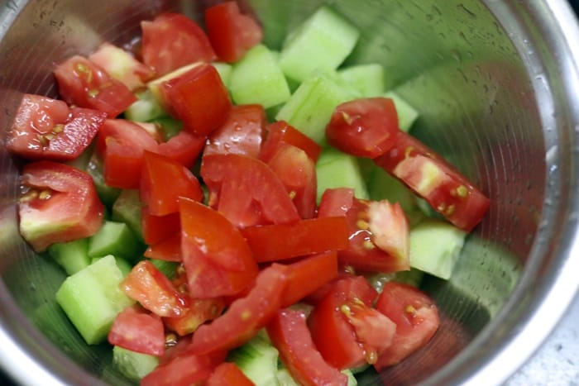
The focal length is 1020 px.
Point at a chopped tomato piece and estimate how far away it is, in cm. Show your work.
Location: (435, 181)
Edge pixels: (392, 147), (481, 219)
Size in pixels = sqrt((481 - 392)**2 + (219 - 147)**2) = 114 px
Real size ~ 3.6 cm
Distance from the camera = focal length * real size / size in pixels = 1020 * 3.6 / 114 = 32.2 cm
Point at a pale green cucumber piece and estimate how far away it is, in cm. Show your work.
Location: (93, 298)
Edge pixels: (84, 340), (105, 256)
Size in pixels = sqrt((105 - 84)**2 + (340 - 256)**2) = 87 px
Real size ~ 2.5 cm
Distance from the camera = focal length * real size / size in pixels = 1020 * 2.5 / 87 = 29.3 cm
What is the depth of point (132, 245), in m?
0.320
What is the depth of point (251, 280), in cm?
29.2
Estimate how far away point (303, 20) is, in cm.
35.7
